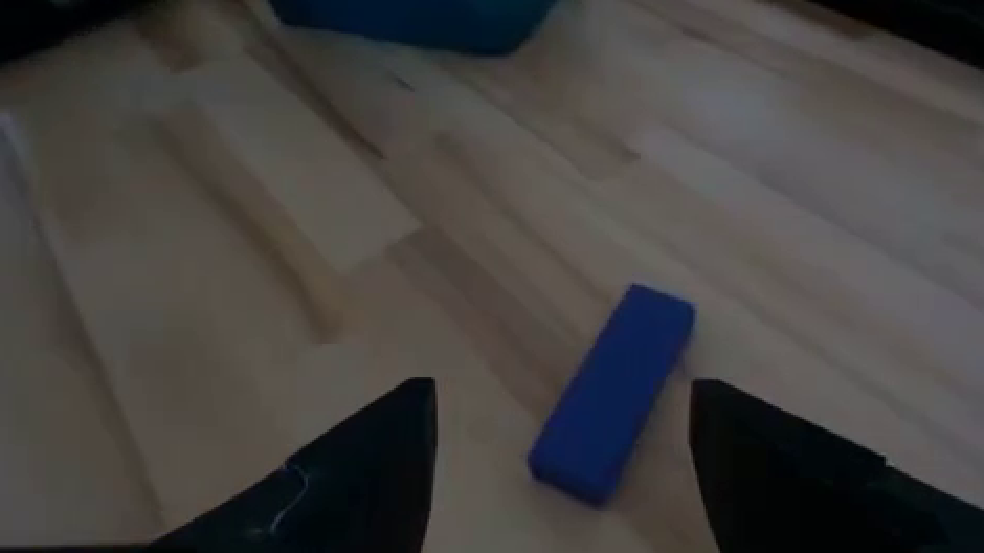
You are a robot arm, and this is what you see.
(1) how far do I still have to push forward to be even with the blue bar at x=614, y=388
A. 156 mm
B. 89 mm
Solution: B.
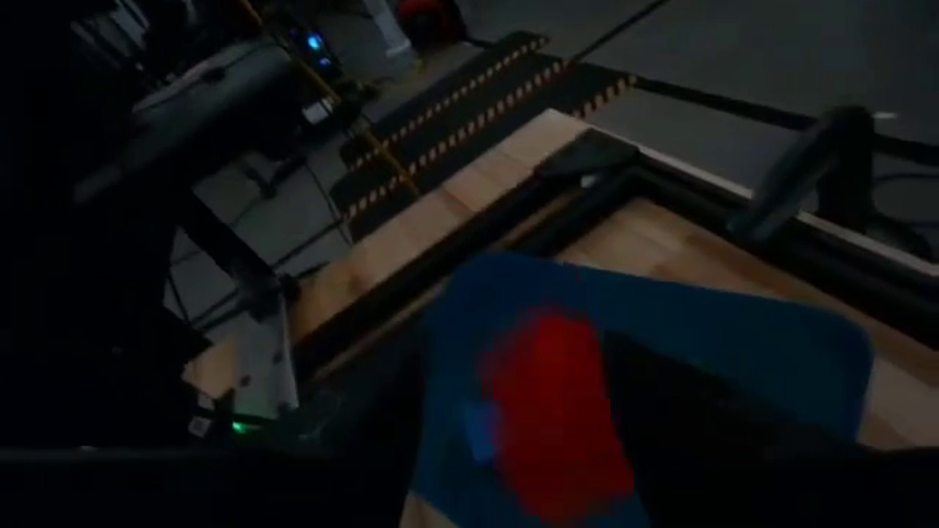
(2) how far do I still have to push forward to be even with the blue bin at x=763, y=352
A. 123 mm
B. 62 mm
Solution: B.
